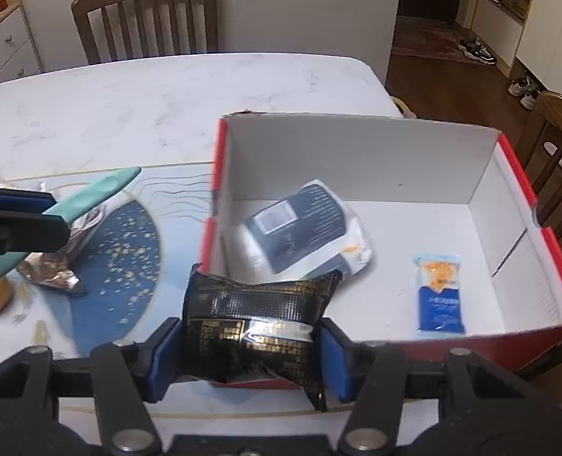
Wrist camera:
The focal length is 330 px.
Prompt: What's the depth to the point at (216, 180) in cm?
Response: 25

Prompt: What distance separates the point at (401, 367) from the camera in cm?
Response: 8

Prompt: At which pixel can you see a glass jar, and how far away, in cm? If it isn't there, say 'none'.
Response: none

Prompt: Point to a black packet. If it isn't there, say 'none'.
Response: (260, 323)

